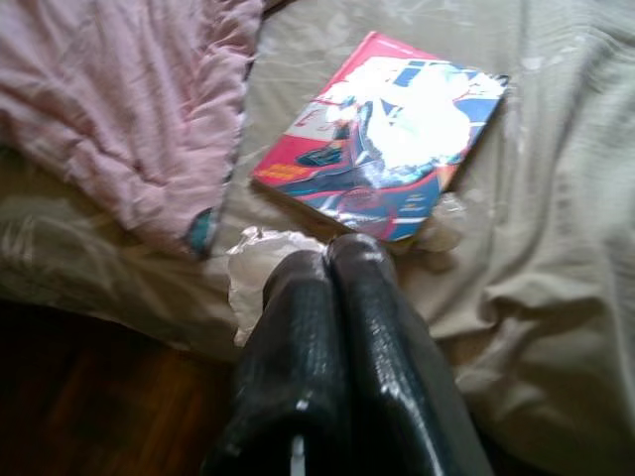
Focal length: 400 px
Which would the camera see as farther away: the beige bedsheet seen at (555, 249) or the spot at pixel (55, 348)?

The spot at pixel (55, 348).

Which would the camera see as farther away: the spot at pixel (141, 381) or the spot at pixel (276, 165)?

The spot at pixel (141, 381).

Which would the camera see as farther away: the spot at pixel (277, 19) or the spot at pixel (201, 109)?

The spot at pixel (277, 19).

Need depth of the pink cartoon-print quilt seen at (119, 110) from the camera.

0.343 m.

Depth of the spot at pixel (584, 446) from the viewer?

0.300 m.

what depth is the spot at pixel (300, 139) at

0.349 m.

